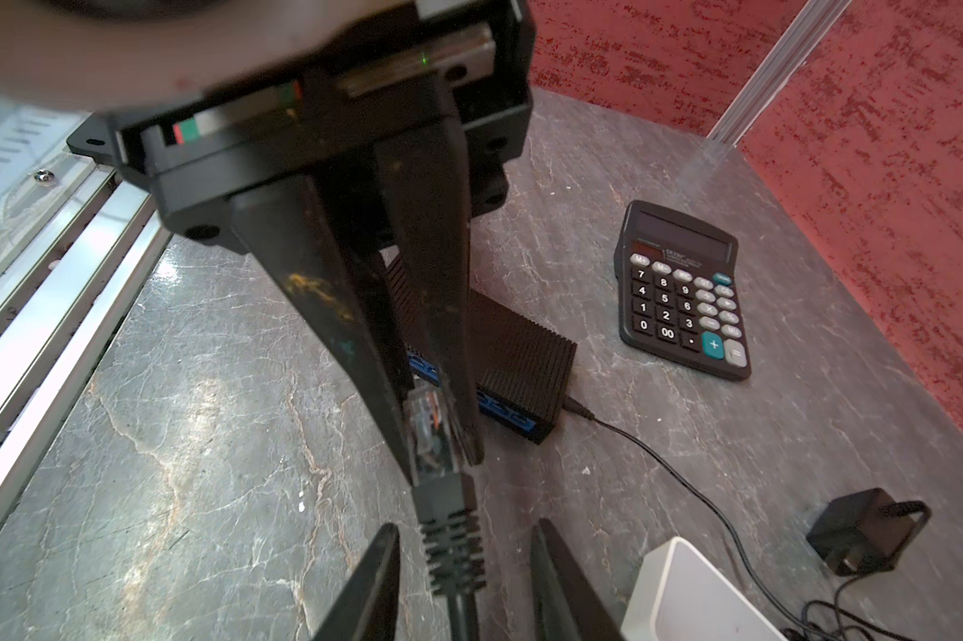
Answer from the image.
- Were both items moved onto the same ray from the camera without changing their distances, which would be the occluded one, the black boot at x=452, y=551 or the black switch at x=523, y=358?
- The black switch
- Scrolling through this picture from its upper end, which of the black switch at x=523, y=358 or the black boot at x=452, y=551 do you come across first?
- The black switch
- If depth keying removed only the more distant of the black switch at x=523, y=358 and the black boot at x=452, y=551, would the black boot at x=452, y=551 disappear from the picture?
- No
